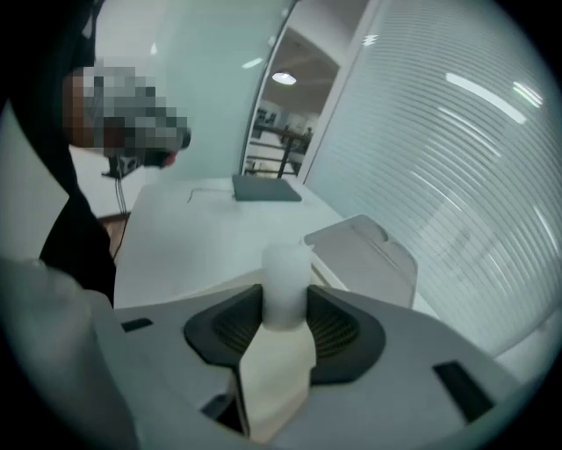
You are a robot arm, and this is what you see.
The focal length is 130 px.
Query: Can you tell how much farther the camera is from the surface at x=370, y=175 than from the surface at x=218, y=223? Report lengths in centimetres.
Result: 9.1 centimetres
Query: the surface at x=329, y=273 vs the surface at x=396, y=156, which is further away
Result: the surface at x=396, y=156
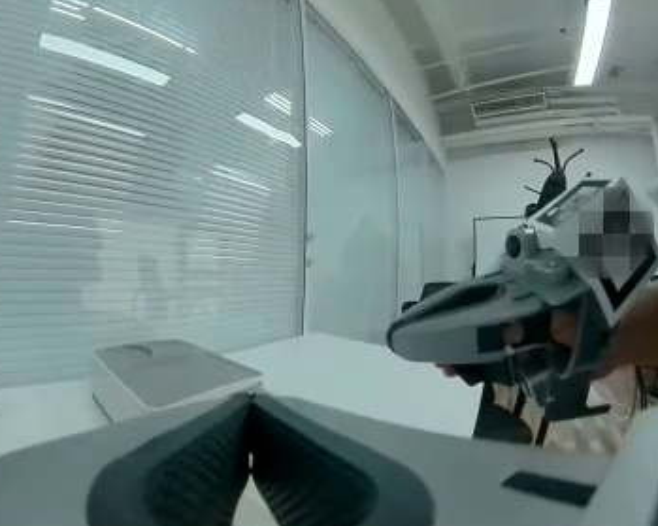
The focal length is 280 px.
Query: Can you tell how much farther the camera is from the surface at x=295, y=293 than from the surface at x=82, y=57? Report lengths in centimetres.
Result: 62.8 centimetres
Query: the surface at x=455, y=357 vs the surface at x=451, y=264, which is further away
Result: the surface at x=451, y=264
